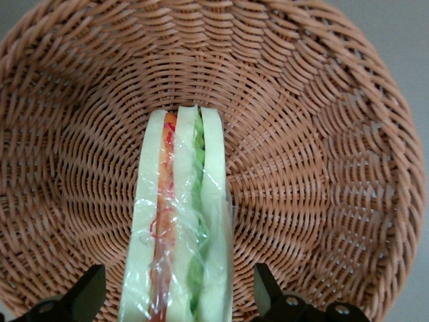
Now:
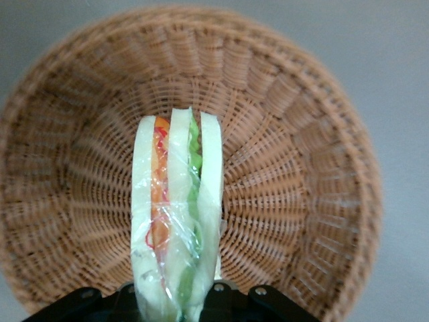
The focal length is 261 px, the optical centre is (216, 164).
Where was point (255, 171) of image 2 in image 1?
[270, 157]
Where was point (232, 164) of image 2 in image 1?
[243, 149]
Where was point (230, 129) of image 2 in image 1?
[240, 109]
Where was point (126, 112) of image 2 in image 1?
[121, 92]
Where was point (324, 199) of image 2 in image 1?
[351, 189]
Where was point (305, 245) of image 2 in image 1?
[326, 241]
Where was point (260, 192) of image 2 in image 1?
[275, 181]
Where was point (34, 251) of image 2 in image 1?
[23, 251]
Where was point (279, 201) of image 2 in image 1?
[298, 192]
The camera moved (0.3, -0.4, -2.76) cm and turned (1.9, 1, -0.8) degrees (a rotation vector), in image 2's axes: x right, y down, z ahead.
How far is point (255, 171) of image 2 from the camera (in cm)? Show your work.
In image 1: (270, 157)
Lens distortion: small
Without the rotation = (270, 157) rotated by (-1.9, -1, 0.8) degrees = (265, 166)
Disparity in x = 265 - 255 = 10 px
Pixels from centre = 265 - 216 = 49 px
Depth = (focal length * move right - pixels from centre * move ahead) / disparity = (261 * 0.3 - 49 * (-2.76)) / 10 = (78.3 - (-135.24)) / 10 = 213.54 / 10 = 21.4 cm
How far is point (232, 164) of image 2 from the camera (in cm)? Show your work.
In image 1: (243, 149)
Lens distortion: small
Without the rotation = (243, 149) rotated by (-1.9, -1, 0.8) degrees = (239, 158)
Disparity in x = 239 - 232 = 7 px, too small to triangulate
Estimated depth ≈ 21.9 cm
